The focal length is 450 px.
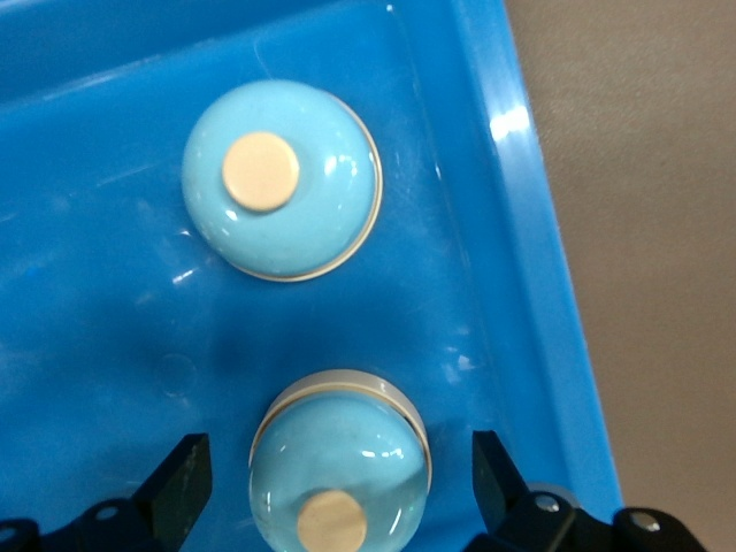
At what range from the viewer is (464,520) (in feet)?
0.561

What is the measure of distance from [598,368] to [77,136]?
20.7cm

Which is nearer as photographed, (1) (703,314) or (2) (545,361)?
(2) (545,361)

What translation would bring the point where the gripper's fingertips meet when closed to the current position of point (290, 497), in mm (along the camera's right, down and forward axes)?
(-13, 6, -32)

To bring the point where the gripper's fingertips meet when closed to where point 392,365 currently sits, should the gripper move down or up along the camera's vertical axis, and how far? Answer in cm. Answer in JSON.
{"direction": "up", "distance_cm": 2.7}

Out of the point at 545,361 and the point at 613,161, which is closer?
the point at 545,361

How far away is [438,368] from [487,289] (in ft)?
0.114

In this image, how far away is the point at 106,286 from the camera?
0.163 metres

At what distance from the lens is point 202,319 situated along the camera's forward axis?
0.164 m

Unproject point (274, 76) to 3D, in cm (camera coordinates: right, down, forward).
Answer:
(-3.3, -7.0, 15.3)

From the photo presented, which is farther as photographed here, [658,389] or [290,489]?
[658,389]

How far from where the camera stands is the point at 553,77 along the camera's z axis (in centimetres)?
15.5

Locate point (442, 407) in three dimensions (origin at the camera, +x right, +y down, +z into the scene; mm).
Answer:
(27, 48, 166)

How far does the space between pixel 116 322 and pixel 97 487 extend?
0.218 feet

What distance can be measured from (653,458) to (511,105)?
5.66 inches

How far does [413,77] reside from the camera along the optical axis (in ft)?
0.495

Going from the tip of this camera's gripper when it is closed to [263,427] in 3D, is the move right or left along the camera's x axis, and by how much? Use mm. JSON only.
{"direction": "left", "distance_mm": 27}

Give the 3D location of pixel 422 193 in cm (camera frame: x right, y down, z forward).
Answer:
(1.8, -3.0, 15.6)

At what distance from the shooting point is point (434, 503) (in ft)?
0.560

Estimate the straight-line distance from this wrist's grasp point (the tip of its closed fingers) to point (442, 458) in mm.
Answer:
39

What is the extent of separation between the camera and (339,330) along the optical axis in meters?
0.164

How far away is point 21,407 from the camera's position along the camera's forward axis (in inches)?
6.61

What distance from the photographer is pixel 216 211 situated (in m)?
0.124

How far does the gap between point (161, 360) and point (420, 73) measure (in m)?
0.139

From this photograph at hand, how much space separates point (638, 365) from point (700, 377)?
24 millimetres
